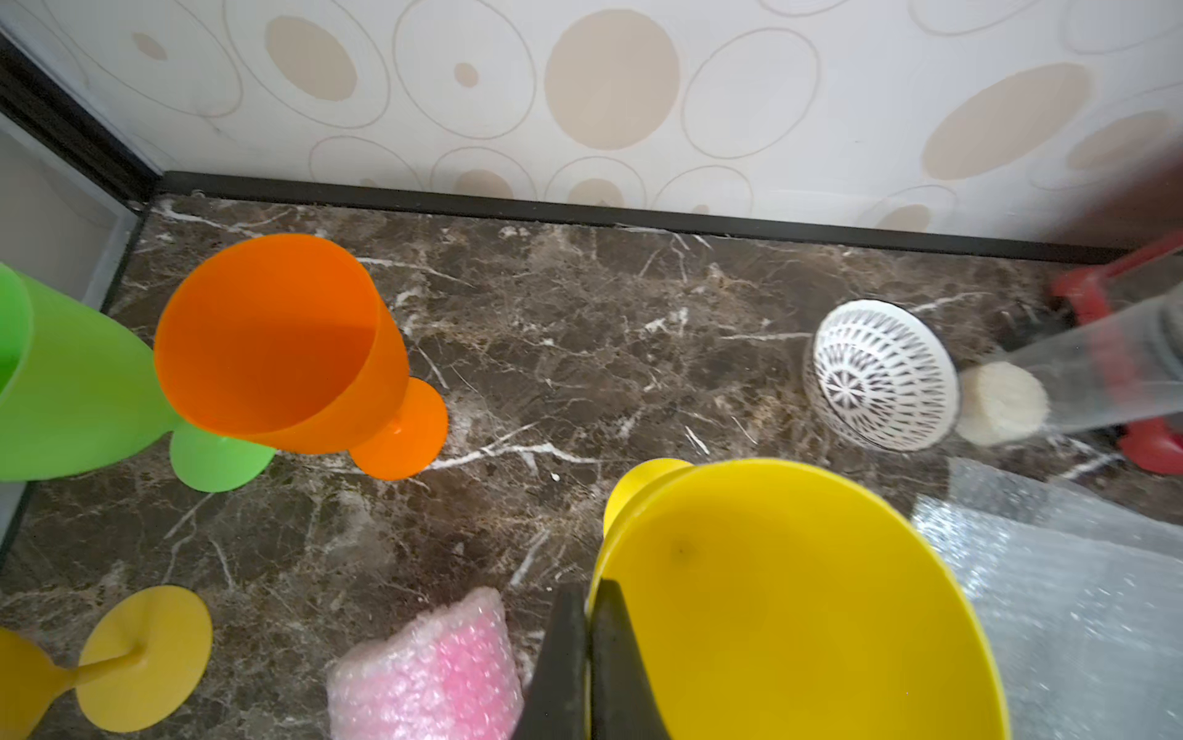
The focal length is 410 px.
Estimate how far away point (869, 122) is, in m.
0.350
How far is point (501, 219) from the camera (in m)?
0.407
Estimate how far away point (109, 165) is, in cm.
35.9
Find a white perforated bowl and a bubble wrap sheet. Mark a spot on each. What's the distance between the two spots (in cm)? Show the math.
White perforated bowl: at (881, 376), depth ≈ 35.0 cm
Bubble wrap sheet: at (1049, 633), depth ≈ 29.6 cm
Difference across the image ≈ 19.0 cm
Depth difference = 35.0 - 29.6 = 5.4 cm
Straight-line distance = sqrt(difference across the image^2 + depth difference^2) = sqrt(19.0^2 + 5.4^2) = 19.8 cm
